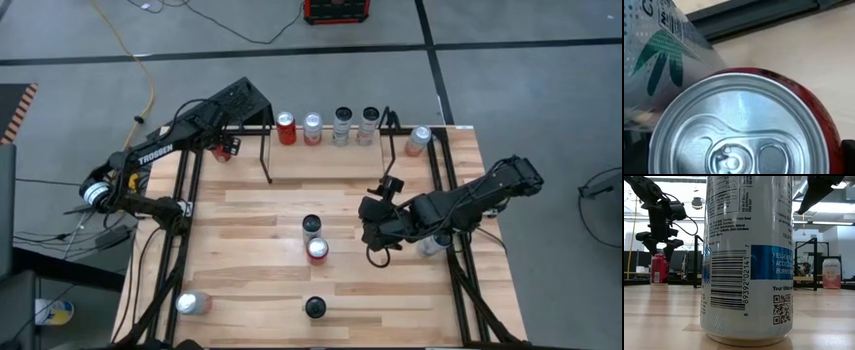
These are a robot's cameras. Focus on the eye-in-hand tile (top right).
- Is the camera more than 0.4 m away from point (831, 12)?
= no
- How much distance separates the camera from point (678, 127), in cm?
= 9.0
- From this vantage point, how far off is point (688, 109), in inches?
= 3.6
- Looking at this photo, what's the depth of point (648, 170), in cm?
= 9.1
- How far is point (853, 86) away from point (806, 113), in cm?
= 12.8
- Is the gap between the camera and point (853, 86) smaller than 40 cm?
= yes
